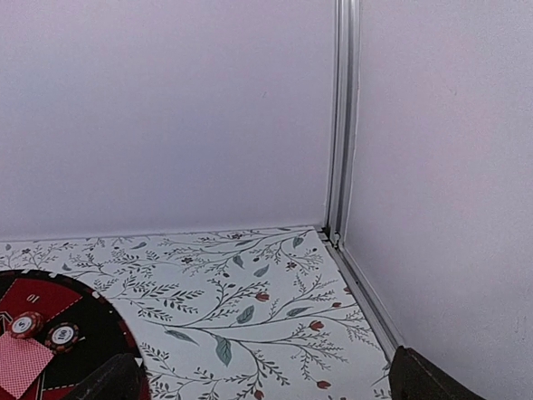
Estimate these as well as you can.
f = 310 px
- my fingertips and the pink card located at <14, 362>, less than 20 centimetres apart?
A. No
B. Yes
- A.
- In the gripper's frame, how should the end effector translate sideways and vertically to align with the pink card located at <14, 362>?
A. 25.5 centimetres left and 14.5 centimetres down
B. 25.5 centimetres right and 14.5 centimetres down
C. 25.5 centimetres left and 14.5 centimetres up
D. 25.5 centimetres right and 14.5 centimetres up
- A.
